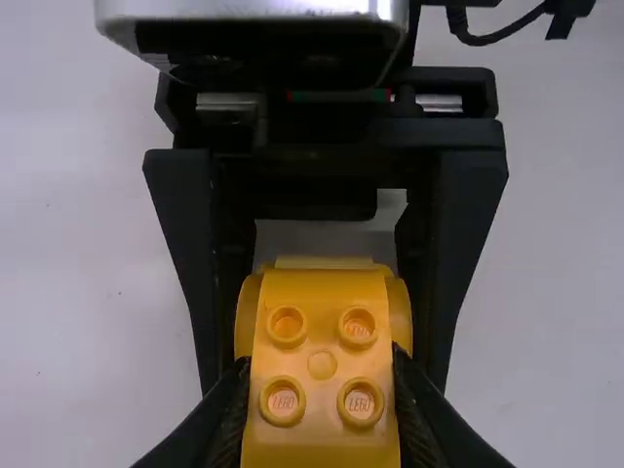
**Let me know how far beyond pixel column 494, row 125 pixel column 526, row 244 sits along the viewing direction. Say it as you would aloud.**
Three inches

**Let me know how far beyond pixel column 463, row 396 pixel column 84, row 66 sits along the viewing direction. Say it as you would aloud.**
Four inches

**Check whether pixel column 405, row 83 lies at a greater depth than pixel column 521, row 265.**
No

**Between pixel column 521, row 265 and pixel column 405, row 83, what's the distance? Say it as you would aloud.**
Four inches

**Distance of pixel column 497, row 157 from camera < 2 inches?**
No

